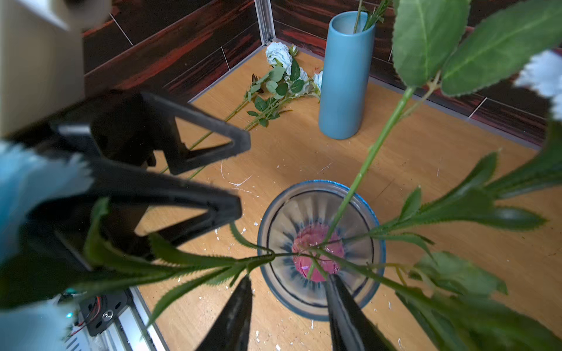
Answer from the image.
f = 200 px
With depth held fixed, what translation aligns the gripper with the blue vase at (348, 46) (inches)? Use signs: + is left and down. -3.9, -4.6
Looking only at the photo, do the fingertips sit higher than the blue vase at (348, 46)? no
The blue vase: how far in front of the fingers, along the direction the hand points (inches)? 11.9
